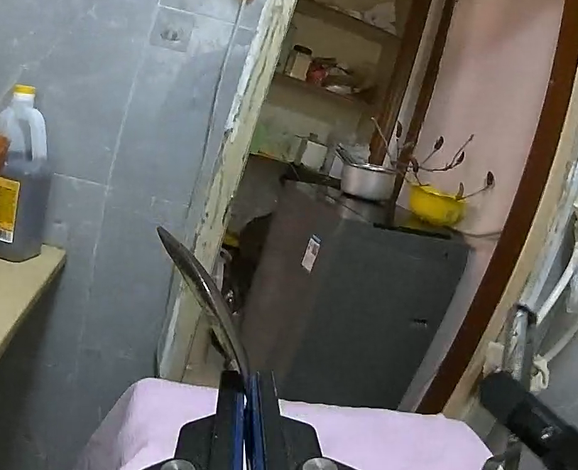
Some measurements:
From the look of it, the point at 478,175 is 1406 mm from the camera.
The point at 11,301 has a depth from the camera of 457 mm.
The camera's distance to the point at 489,315 is greater than its distance to the point at 553,422 by 838 mm.
The depth of the point at 103,368 is 731 mm.
Relative to the camera, the point at 520,57 sits at a depth of 1272 mm.
